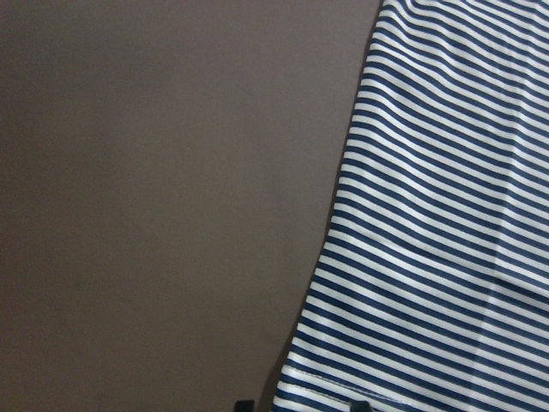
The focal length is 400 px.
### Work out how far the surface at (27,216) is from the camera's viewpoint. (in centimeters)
17.0 centimeters

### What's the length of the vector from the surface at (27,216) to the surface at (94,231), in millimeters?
29 millimeters

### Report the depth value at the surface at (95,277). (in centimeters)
17.0 centimeters

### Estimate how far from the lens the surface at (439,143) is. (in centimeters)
19.6 centimeters

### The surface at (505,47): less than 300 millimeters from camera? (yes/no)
Yes

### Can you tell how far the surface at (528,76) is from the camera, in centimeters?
20.7 centimeters

